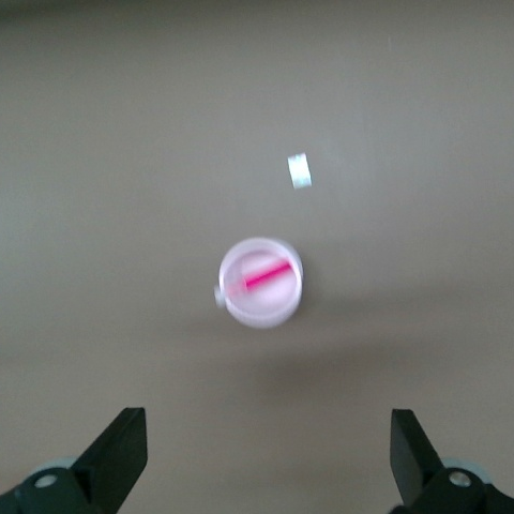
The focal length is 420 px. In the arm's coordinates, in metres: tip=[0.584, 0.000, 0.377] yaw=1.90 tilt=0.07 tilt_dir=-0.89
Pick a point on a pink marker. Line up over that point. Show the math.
Pink marker: pixel (263, 277)
Spot straight below the gripper: (309, 276)
Error right in the picture ≈ -0.057 m
Error up in the picture ≈ 0.001 m
Picture right, in the arm's axes = (cos(yaw), sin(yaw)) = (cos(1.90), sin(1.90)) = (-0.323, 0.946)
Picture up, in the arm's axes = (-sin(yaw), cos(yaw)) = (-0.946, -0.323)
Move = error right · picture right + error up · picture up = -0.057 · (-0.323, 0.946) + 0.001 · (-0.946, -0.323) = (0.017, -0.054) m
Target = tip + move = (0.584, 0.000) + (0.017, -0.054) = (0.601, -0.054) m
Length of the move = √(0.017² + (-0.054)²) = 0.057 m
Lined up to begin with (within 0.02 m)? 0.057 ≥ 0.02, so no
